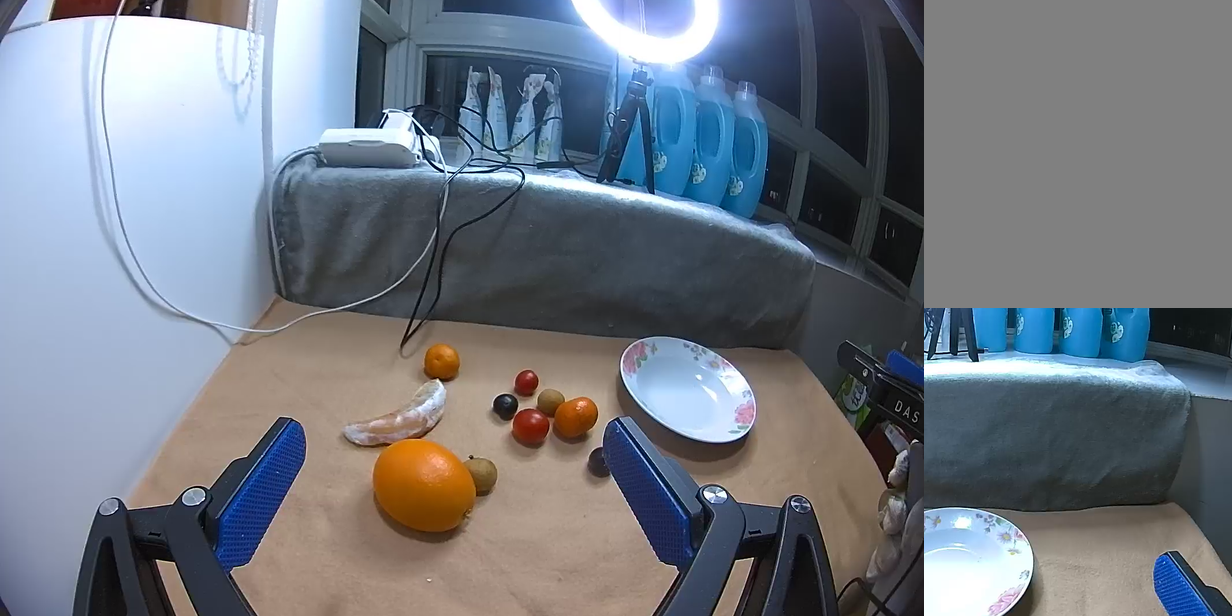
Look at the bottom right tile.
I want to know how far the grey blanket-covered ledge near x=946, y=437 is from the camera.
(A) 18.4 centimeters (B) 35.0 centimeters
B
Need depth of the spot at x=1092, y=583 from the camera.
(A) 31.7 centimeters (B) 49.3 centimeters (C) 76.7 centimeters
A
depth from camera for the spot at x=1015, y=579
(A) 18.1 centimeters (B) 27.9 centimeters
B
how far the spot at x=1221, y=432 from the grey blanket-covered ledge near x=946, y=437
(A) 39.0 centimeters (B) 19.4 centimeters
A
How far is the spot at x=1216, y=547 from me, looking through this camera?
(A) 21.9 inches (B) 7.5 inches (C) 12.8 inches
A
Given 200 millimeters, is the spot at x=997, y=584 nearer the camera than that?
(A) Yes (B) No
B
